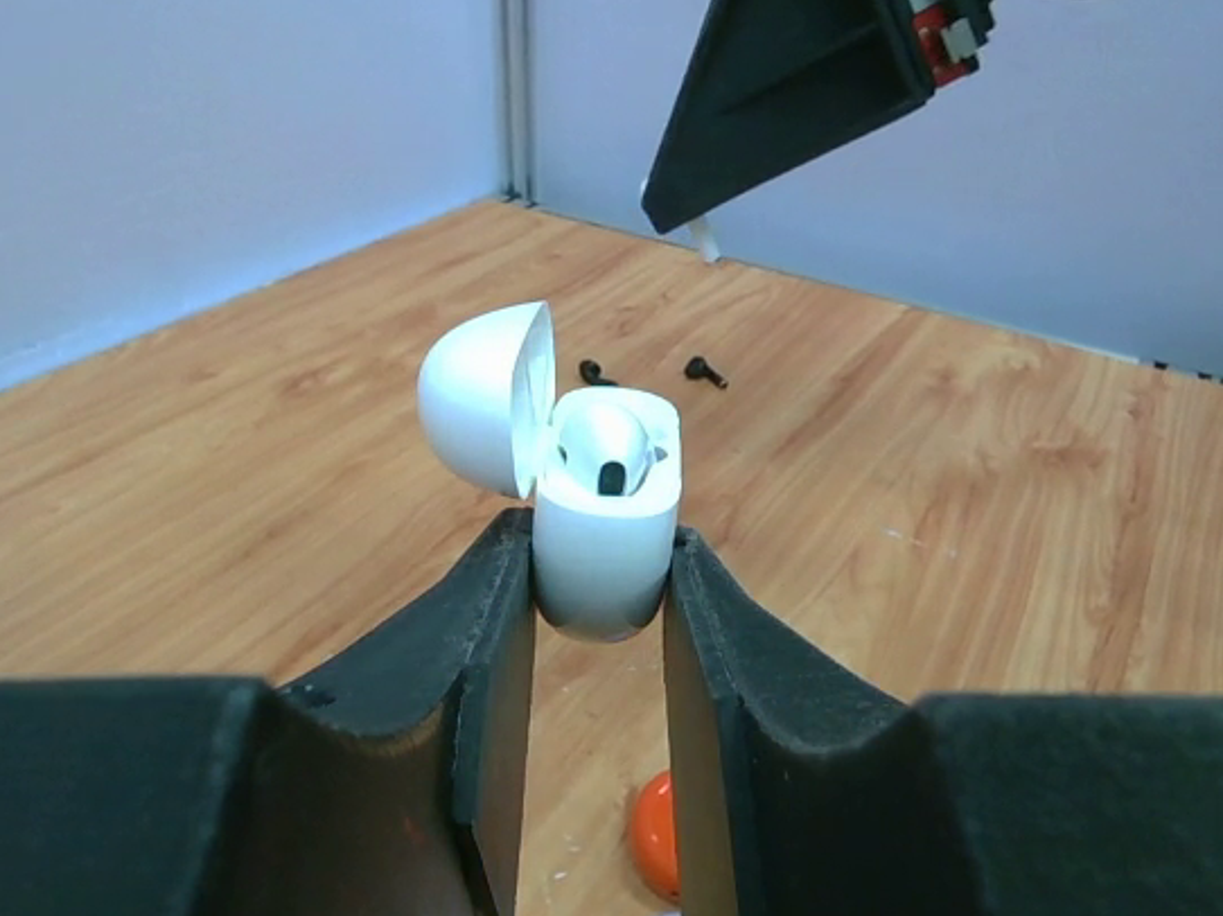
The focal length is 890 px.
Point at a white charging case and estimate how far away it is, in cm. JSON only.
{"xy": [493, 418], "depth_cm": 12.0}
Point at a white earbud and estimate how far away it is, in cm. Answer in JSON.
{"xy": [603, 443], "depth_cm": 13.1}
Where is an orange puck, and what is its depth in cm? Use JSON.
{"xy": [653, 826], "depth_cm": 30.0}
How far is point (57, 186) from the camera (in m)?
0.591
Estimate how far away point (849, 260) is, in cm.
82.5
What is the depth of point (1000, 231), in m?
0.736
